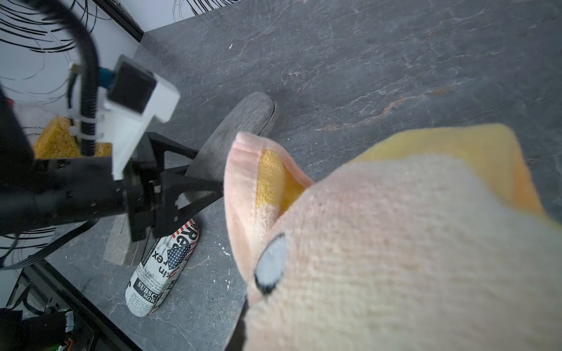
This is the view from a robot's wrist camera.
Input: which one is more distant the surface at (197, 137) or the surface at (219, 334)
Answer in JSON.
Output: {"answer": "surface at (197, 137)"}
Input: Quick one: the surface at (470, 165) nearer the lens than the surface at (199, 245)? Answer in JSON.
Output: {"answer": true}
Input: What is the depth value of the surface at (299, 96) (cm)? Answer in JSON.
Output: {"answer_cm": 33.4}
